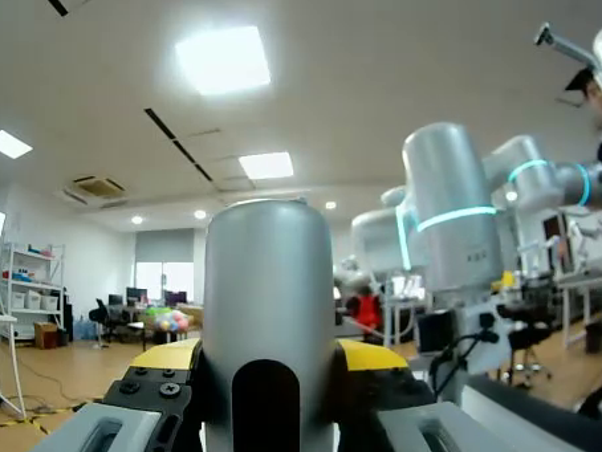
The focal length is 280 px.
Next: depth of the surface at (295, 167) minus depth of the surface at (342, 145). Give it in centimeters. Digits only.
50
farther from camera: the surface at (222, 31) or the surface at (360, 78)?
surface at (360, 78)
distance camera the surface at (409, 90)
Give it in centimeters. Digits only.
225
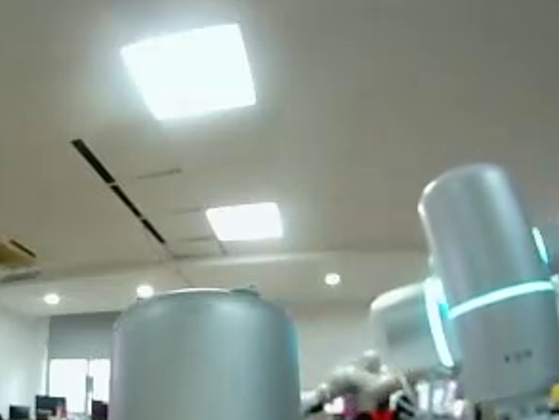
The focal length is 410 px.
Next: depth of the surface at (245, 285) minus depth of the surface at (10, 228). Give it in centimeters. Digits only.
164
farther from camera: the surface at (416, 126) or the surface at (388, 21)?
surface at (416, 126)
distance camera the surface at (281, 159)
Give it in centimeters. Digits only.
288
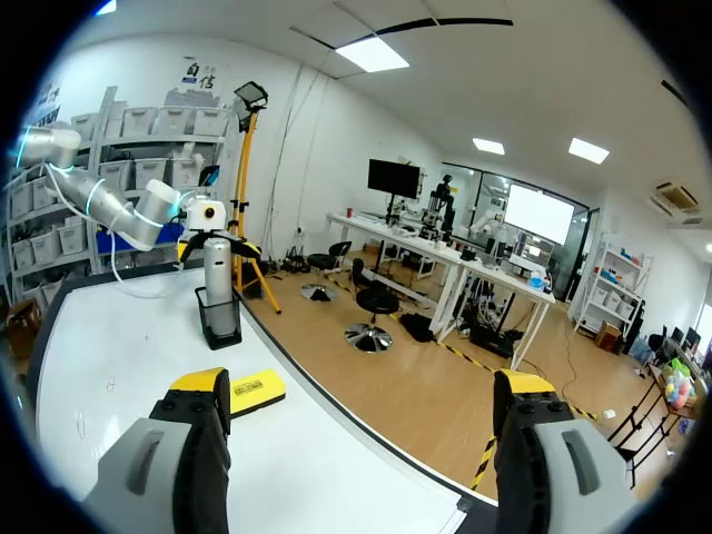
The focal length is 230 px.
Next: depth of the surface at (527, 290) minus depth of the surface at (191, 244). Give it in centimeters. Digits only.
97
farther from camera: the surface at (268, 227) or the surface at (203, 115)?
surface at (268, 227)
distance camera the surface at (282, 187)
Give it in centimeters. Digits only.
254
